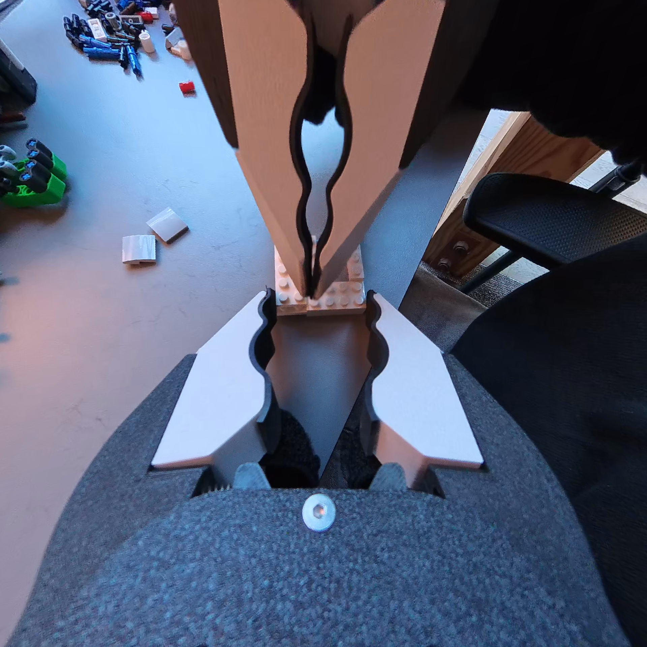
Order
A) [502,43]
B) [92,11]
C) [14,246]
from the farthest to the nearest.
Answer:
[92,11] → [502,43] → [14,246]

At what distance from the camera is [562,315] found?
20.5 cm

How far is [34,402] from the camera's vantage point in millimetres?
128

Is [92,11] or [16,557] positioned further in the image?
[92,11]

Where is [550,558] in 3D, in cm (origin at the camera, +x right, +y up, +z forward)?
(4.0, -4.1, 4.7)

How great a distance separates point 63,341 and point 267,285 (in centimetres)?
10.6

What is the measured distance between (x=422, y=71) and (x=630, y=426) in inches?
7.91

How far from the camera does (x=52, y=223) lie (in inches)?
6.21

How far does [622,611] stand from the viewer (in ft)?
0.379

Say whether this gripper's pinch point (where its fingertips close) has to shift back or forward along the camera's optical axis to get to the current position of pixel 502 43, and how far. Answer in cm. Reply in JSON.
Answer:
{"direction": "forward", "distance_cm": 2.4}

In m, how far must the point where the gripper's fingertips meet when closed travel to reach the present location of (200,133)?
0.147

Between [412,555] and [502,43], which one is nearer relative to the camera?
[412,555]

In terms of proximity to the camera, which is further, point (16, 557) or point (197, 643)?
point (16, 557)

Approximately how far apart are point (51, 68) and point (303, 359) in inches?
10.96

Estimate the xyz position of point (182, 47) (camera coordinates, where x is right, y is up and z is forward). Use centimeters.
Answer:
(-10.4, 20.4, 20.1)

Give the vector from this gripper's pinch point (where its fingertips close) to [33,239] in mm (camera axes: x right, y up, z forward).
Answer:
(-164, 33, 1)

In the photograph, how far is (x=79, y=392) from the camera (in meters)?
0.131

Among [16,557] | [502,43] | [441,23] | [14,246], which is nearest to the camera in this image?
[441,23]

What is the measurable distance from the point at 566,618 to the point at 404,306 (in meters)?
0.286

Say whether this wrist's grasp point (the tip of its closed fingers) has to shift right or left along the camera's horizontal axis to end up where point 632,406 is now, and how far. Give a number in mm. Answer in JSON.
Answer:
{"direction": "right", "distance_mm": 171}

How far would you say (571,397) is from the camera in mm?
176

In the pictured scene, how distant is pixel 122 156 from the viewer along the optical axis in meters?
0.176

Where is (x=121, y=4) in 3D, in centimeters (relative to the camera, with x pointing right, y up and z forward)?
(-16.0, 25.2, 21.4)

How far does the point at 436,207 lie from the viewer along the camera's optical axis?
0.181 metres

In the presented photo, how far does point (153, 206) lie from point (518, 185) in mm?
304

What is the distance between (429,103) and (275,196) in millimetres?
57

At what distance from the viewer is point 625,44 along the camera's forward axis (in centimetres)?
16.1
